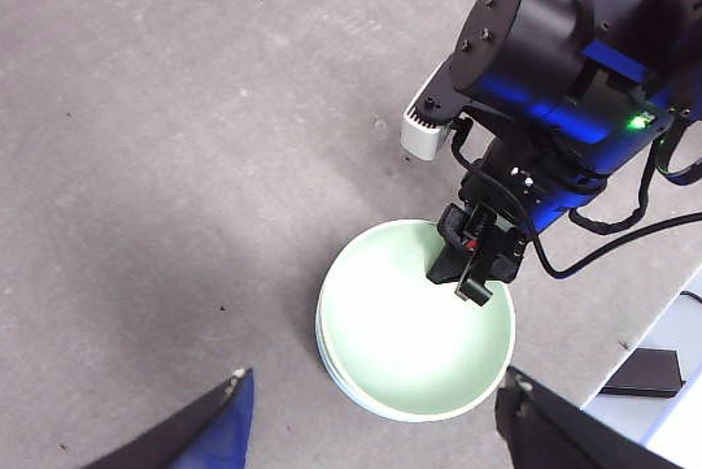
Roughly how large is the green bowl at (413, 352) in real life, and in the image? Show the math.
Physical size: about 14.5 cm
Opposite edges: (335, 263), (489, 394)
Size in pixels = sqrt((489 - 335)^2 + (394 - 263)^2) = 202 px
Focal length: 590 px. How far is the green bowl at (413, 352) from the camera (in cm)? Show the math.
Distance from the camera = focal length * physical size / size in pixels = 590 * 14.5 / 202 = 42.4 cm
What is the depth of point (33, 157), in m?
0.520
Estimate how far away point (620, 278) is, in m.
0.519
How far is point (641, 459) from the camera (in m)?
0.089
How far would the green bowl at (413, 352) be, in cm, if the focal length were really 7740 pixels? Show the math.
Distance from the camera = focal length * physical size / size in pixels = 7740 * 14.5 / 202 = 555.6 cm
